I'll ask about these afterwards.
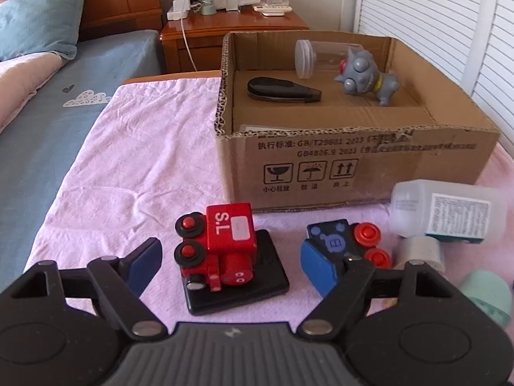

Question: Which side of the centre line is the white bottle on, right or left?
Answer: Right.

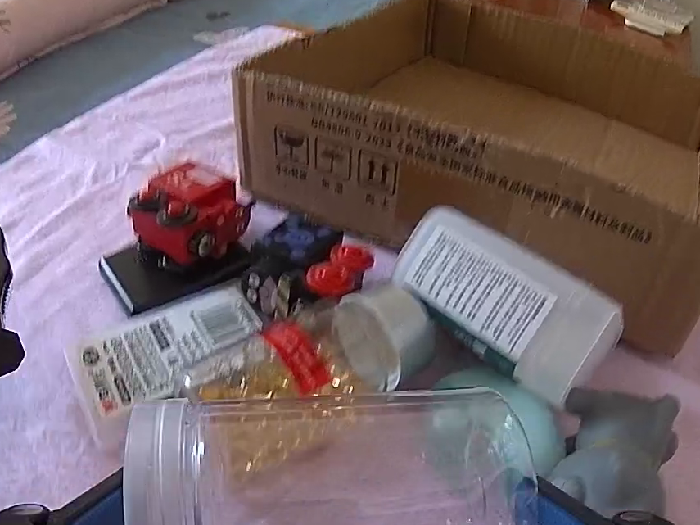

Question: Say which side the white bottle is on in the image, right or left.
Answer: Right.

